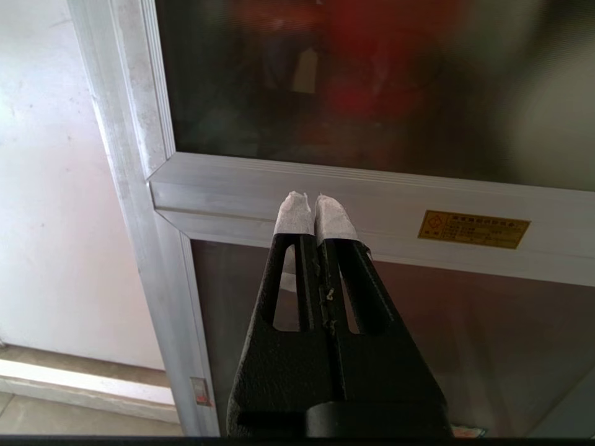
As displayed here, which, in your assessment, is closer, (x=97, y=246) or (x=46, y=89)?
(x=46, y=89)

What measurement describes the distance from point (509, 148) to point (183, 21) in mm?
267

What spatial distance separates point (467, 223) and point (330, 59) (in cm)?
18.8

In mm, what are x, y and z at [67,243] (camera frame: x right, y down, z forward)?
(-458, 41, 768)

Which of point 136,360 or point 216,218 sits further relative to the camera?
point 136,360

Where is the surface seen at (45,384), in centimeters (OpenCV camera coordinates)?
(-71.9, 46.2, 109.2)

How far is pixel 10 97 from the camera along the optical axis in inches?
22.82

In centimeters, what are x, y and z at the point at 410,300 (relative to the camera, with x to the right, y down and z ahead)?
(11.8, 8.1, 42.7)

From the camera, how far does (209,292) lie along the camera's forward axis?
46.4cm

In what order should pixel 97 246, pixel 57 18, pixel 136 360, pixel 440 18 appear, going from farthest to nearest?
pixel 136 360 → pixel 97 246 → pixel 57 18 → pixel 440 18

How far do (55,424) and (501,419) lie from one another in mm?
1151

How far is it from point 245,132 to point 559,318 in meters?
0.361

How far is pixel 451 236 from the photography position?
0.372 meters

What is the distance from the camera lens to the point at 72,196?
0.689 meters

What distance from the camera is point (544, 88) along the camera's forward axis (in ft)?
0.961

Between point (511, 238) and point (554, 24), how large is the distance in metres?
0.175

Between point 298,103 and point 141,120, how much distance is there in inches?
5.29

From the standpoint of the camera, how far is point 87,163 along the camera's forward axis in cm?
64.1

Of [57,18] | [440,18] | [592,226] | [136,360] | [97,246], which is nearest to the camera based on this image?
[440,18]

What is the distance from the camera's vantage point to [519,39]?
278 millimetres

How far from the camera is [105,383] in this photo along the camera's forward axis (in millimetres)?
1050

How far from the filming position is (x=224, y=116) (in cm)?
32.8

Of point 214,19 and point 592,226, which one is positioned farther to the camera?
point 592,226
